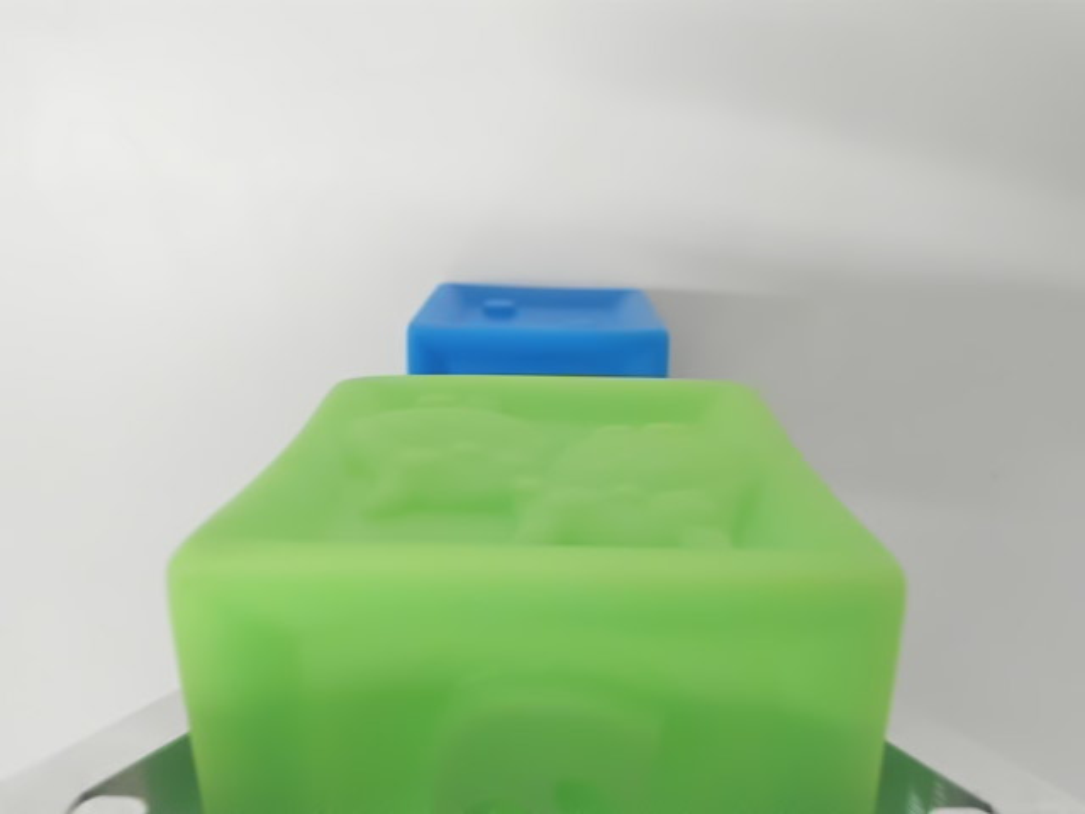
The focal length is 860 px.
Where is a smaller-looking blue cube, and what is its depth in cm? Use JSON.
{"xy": [472, 329], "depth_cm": 17.6}
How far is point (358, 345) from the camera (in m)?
0.227
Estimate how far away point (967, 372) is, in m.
0.228
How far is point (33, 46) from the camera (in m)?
0.207
